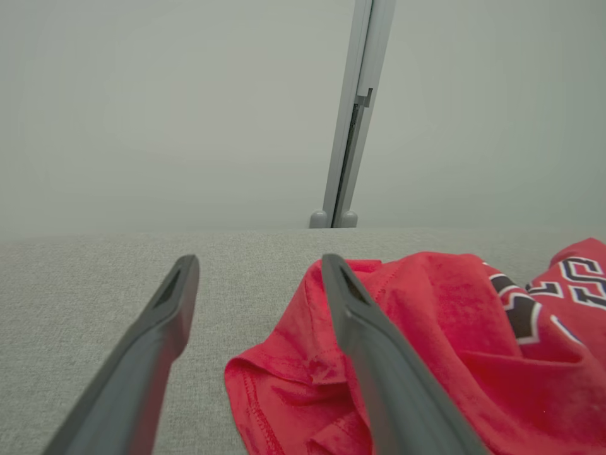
The straight-line distance between the surface at (511,384) and the surface at (348,109) is 592 mm.
The distance between the lens and the surface at (239,191) is 680 mm.
Given the surface at (249,245) and the surface at (271,213), the farther one from the lens is the surface at (271,213).
